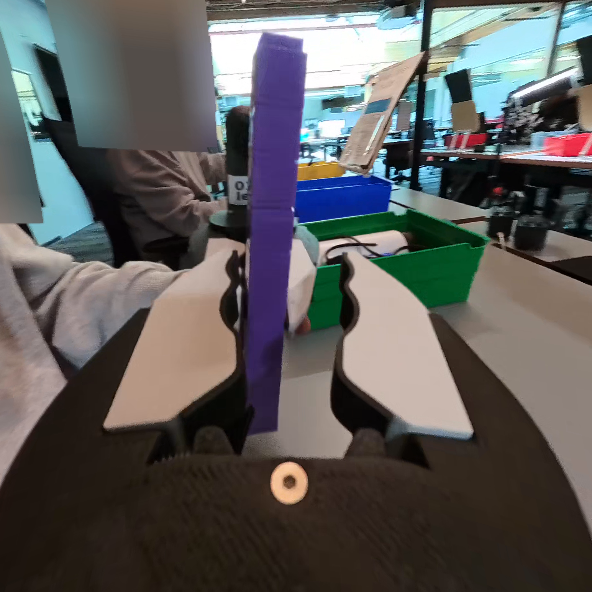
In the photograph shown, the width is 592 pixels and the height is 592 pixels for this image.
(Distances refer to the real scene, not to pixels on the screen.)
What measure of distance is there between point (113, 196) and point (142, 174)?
19.0 centimetres

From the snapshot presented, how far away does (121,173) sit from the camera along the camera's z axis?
91.5cm

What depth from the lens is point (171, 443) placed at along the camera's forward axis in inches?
2.59

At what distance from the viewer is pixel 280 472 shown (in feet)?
0.181

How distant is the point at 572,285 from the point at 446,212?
474 millimetres

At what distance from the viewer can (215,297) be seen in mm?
98

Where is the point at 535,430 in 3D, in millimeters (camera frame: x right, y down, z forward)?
(49, 27, 67)

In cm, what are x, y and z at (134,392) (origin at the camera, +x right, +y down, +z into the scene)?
(-3.6, 2.1, 7.0)

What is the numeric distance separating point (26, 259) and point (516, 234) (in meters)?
0.807

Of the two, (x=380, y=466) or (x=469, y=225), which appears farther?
(x=469, y=225)

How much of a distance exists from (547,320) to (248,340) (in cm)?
45.2

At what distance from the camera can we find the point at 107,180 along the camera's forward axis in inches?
39.26

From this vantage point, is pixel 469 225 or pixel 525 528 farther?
pixel 469 225

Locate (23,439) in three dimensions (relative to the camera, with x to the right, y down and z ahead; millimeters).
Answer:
(-230, 118, 268)

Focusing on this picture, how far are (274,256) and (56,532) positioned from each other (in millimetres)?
104

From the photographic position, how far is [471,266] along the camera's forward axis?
44.3 centimetres

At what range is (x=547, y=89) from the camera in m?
1.670

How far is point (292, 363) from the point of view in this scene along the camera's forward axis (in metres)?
0.394

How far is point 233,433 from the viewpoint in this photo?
0.179 metres

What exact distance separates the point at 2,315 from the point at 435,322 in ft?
1.244
